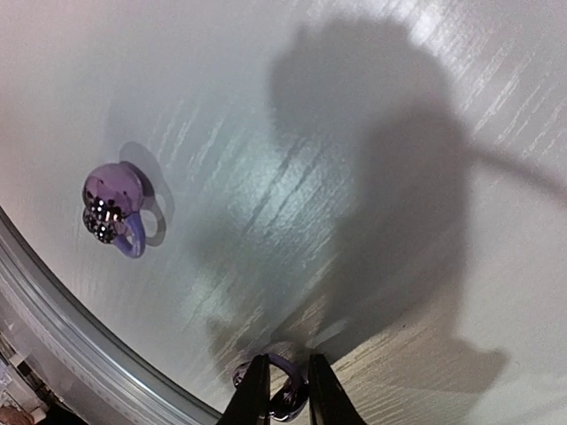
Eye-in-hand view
| real distance the surface at (194, 221) to the surface at (280, 55) | 5.0cm |
| the surface at (194, 221) distance from lens | 8.3cm |
| depth of the surface at (276, 325) | 9.1cm |
